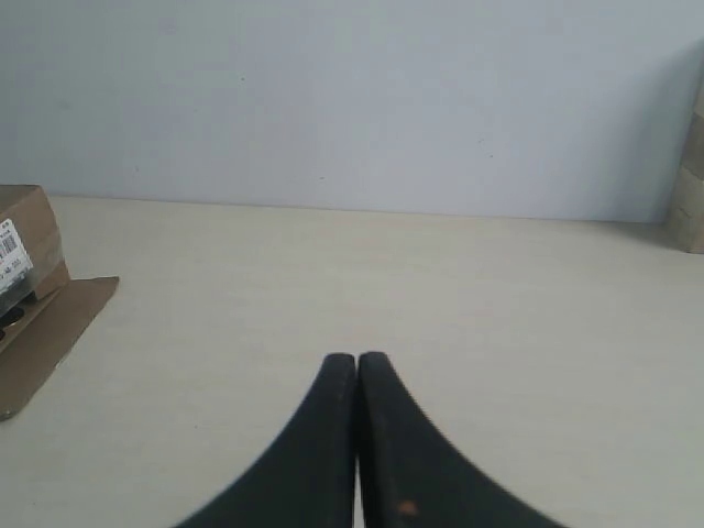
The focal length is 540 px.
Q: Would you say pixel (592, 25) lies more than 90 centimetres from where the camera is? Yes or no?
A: No
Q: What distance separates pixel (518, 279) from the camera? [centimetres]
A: 56.4 centimetres
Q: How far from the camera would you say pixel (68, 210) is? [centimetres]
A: 69.9 centimetres
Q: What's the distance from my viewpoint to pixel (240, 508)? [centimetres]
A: 6.4 centimetres
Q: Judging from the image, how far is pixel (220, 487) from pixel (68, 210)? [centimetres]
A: 49.3 centimetres
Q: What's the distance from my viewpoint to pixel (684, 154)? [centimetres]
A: 63.2 centimetres
